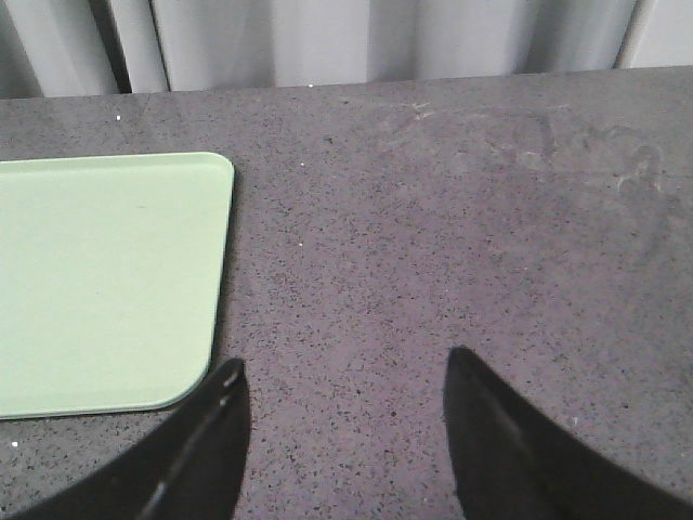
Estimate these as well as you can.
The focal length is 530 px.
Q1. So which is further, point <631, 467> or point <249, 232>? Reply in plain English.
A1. Point <249, 232> is the more distant one.

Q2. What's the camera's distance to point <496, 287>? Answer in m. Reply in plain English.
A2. I'd say 0.410 meters.

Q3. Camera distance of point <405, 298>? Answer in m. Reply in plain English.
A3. I'd say 0.405 meters.

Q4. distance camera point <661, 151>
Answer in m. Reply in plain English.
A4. Somewhere near 0.524 meters.

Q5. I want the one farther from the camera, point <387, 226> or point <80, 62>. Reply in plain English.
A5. Point <80, 62> is deeper.

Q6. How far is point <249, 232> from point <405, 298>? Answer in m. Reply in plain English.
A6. Around 0.148 meters.

